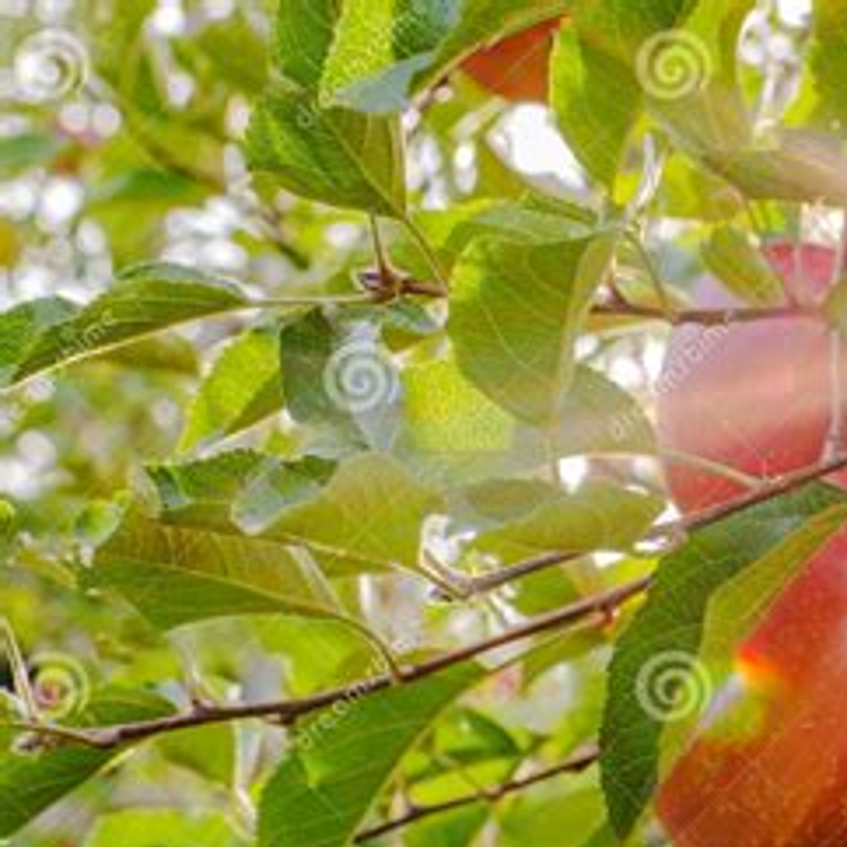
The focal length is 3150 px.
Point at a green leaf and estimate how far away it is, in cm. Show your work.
Pixel: (684, 635)
Endpoints: (610, 817), (806, 488)
Span in pixels = sqrt((806 - 610)**2 + (817 - 488)**2) = 383 px
Actual span ~ 6.7 cm
Distance from the camera = focal length * actual span / span in pixels = 3150 * 6.7 / 383 = 55.1 cm
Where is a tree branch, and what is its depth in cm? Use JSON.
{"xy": [491, 642], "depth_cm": 57.5}
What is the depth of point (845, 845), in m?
0.57
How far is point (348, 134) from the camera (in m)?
0.55
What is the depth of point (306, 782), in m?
0.60
